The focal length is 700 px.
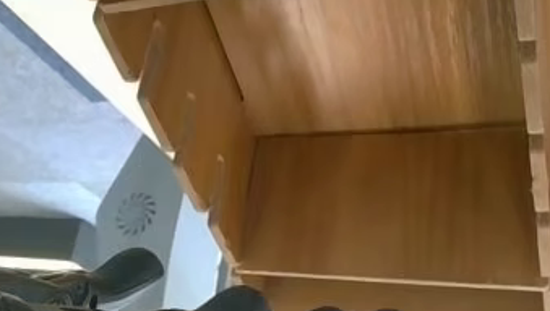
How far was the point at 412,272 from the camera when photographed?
0.21 meters

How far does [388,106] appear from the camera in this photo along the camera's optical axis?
9.19 inches

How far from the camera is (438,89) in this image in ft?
0.73

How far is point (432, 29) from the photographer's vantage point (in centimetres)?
21.0

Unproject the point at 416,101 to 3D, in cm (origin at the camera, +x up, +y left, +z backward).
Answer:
(1.8, -4.5, -22.9)

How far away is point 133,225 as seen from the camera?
1.40 m

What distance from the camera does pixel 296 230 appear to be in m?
0.23

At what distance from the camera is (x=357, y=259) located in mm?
222

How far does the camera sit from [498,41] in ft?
0.68

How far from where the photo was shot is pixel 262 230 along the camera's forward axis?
23.9 centimetres
